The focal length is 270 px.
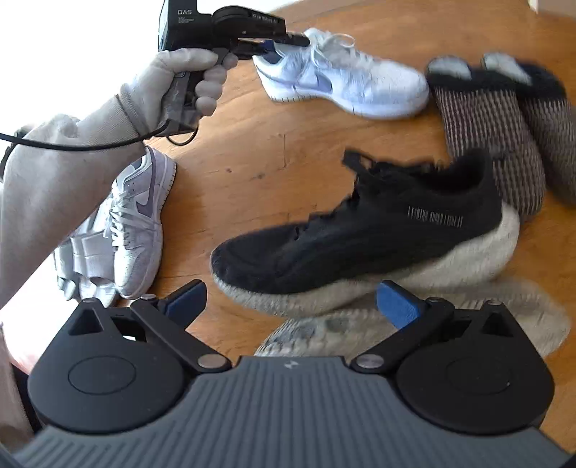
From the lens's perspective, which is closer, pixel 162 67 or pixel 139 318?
pixel 139 318

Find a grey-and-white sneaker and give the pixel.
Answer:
[137, 223]

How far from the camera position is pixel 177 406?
42mm

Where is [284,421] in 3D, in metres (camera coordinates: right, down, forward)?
(-0.002, 0.036, 0.041)

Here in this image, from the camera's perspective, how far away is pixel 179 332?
7.0 centimetres

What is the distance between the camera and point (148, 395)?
0.141 feet

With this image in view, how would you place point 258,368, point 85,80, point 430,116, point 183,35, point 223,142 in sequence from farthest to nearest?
1. point 85,80
2. point 223,142
3. point 430,116
4. point 183,35
5. point 258,368

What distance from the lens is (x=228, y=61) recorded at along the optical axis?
22.5 cm

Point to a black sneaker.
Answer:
(360, 230)

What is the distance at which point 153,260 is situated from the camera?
321mm

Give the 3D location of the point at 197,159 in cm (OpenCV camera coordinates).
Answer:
(-14.4, -10.4, 37.2)

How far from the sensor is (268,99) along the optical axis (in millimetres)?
370

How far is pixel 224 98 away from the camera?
0.42 meters

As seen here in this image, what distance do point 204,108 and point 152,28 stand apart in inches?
17.81

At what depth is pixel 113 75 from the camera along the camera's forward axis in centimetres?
52.1

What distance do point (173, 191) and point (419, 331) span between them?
37.5 centimetres

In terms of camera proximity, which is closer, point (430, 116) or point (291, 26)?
point (430, 116)

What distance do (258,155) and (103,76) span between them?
2.043 feet

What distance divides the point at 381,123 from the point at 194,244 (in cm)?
26.4
